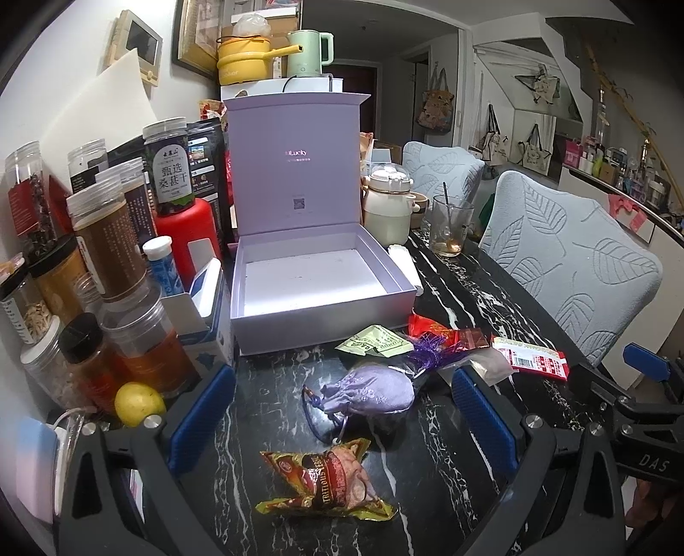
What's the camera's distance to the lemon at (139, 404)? 171 mm
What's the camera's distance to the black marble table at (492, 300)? 389 mm
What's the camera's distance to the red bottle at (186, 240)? 276 mm
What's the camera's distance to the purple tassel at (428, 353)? 255 mm
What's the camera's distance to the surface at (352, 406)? 193 mm
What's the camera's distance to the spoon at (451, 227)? 463 mm
